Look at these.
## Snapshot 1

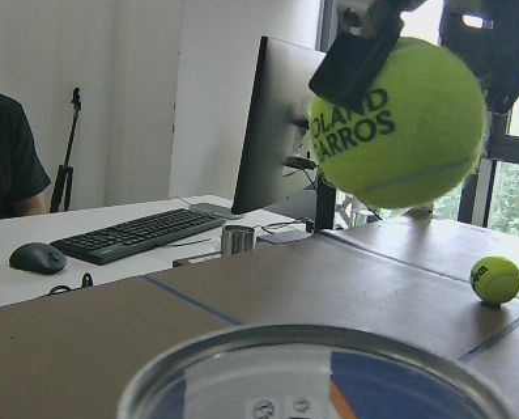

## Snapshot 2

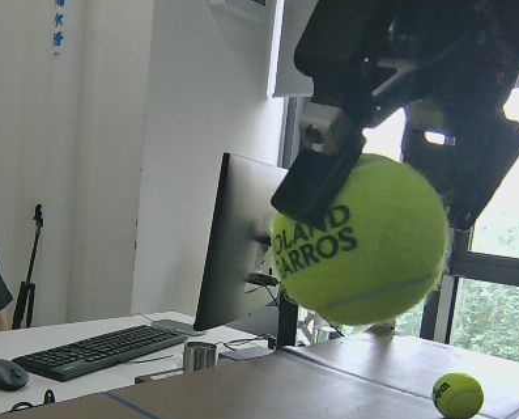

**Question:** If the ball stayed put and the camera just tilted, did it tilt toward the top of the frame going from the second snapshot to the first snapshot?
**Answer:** no

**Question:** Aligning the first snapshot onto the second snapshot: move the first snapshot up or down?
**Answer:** down

